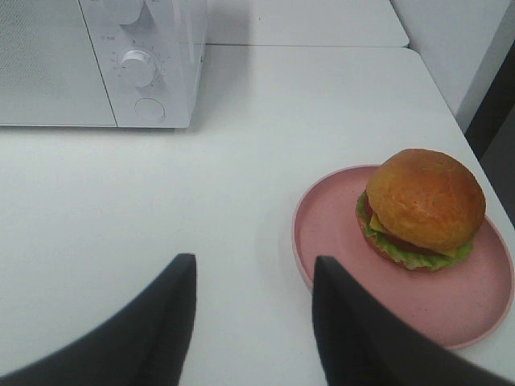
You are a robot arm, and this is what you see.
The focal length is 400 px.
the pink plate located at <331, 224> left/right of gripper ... Right.
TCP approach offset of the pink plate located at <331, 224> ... 27.7 cm.
